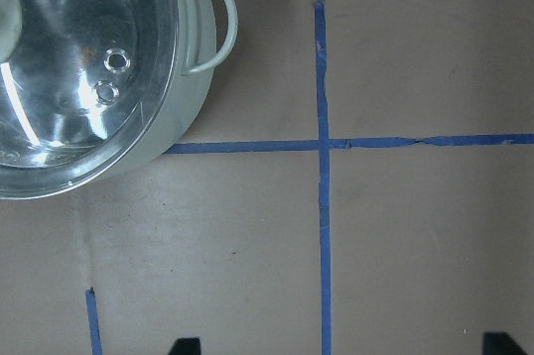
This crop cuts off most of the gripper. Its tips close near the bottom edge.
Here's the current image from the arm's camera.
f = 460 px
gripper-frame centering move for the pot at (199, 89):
9.9 centimetres left; 11.0 centimetres up
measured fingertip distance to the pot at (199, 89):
26.8 centimetres
